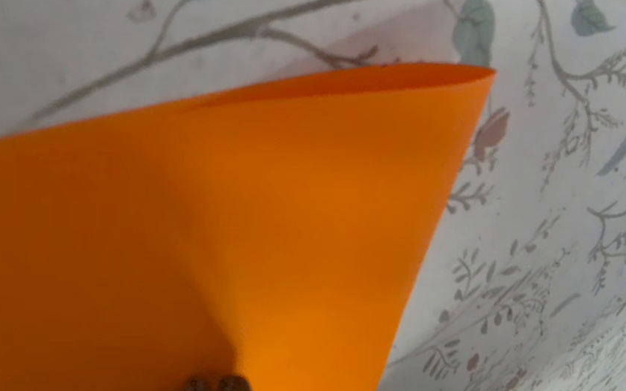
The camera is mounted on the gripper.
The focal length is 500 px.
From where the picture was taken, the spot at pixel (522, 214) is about 157mm away.
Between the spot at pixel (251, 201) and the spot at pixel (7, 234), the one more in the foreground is the spot at pixel (7, 234).
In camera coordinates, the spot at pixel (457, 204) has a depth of 129mm.
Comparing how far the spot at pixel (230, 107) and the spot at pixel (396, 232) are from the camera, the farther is the spot at pixel (396, 232).
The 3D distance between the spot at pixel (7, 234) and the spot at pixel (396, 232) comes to 76mm.
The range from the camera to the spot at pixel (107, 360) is 78mm.
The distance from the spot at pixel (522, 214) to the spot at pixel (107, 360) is 122mm.
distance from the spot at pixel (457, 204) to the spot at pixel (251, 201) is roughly 66mm
